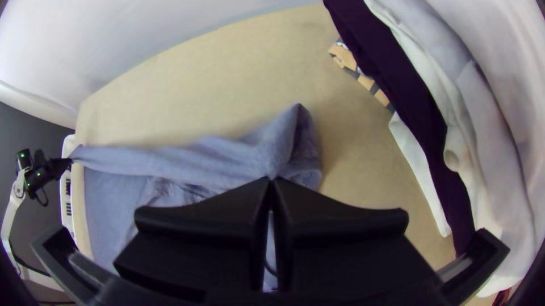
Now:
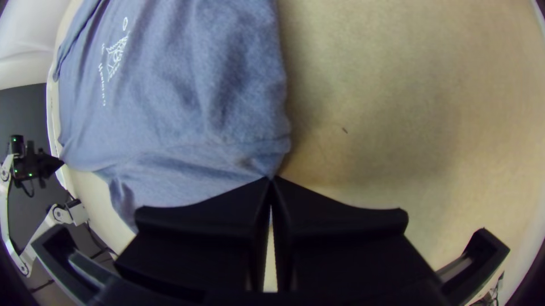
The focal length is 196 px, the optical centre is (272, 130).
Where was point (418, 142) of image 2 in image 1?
out of view
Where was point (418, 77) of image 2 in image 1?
out of view
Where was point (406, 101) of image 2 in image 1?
out of view
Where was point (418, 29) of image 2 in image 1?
out of view
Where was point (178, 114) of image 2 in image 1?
out of view
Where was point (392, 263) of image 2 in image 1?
on the gripper
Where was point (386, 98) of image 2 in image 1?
out of view
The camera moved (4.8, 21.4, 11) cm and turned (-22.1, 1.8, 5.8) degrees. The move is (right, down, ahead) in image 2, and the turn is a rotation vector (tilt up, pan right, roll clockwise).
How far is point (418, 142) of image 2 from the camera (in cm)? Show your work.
In image 1: out of view, so can't triangulate
Depth by eye ≈ 8.8 cm
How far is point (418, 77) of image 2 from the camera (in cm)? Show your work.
In image 1: out of view, so can't triangulate
Depth by eye ≈ 8.2 cm
